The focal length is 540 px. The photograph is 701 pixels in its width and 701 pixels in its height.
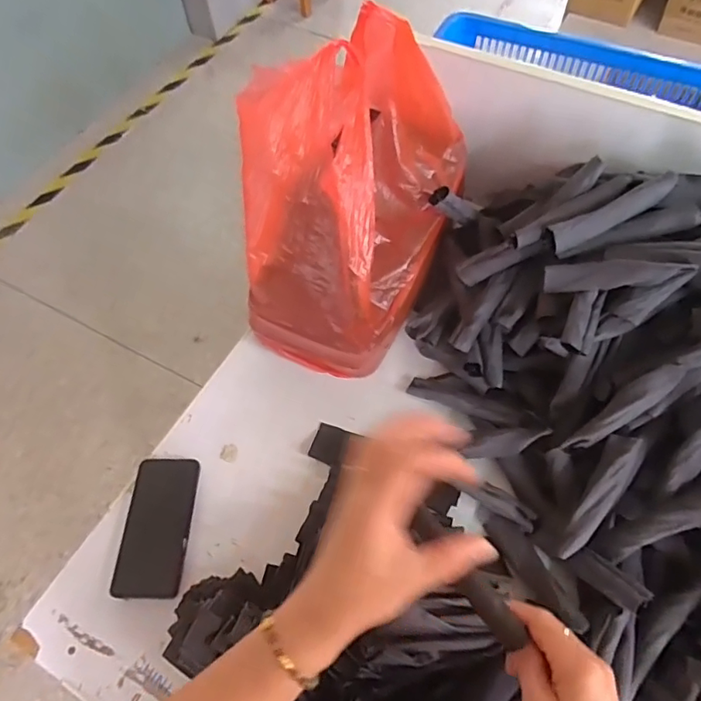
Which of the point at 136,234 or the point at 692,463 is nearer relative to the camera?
the point at 692,463

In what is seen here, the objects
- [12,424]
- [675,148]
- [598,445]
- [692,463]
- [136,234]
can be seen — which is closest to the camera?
[692,463]

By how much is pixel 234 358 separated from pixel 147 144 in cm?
185.0

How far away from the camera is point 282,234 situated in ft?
2.104

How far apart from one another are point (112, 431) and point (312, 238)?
1342 millimetres

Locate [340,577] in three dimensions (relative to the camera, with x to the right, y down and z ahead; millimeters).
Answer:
(-7, 142, 334)

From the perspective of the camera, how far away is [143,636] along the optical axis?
24.11 inches

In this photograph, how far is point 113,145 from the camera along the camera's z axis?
2243 millimetres

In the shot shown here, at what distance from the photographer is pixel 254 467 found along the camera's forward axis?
2.331 feet

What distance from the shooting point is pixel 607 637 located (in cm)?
52.9

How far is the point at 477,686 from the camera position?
497 mm

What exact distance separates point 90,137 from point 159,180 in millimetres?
533

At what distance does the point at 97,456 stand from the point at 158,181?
118.1cm

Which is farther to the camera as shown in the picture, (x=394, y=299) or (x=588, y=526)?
(x=394, y=299)

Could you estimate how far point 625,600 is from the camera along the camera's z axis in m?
0.529

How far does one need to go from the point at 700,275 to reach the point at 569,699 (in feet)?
1.484

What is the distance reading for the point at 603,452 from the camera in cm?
60.5

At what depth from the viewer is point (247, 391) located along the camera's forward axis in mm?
750

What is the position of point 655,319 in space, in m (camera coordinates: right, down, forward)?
(0.353, -0.036, 0.618)

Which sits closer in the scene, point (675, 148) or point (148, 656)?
point (148, 656)

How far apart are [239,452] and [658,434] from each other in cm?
50.8

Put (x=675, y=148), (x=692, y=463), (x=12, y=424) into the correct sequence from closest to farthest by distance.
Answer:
(x=692, y=463) < (x=675, y=148) < (x=12, y=424)

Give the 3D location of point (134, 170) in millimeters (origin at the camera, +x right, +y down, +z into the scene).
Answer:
(-880, -732, 2190)
